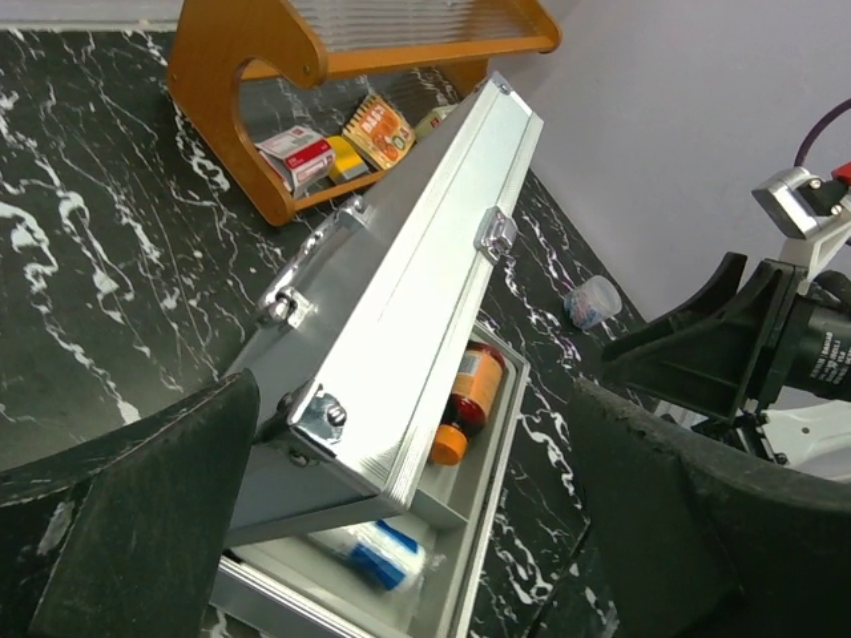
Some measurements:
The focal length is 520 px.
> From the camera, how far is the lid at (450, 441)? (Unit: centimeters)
around 36.8 cm
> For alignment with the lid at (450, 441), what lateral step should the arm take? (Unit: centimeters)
2.5 cm to the right
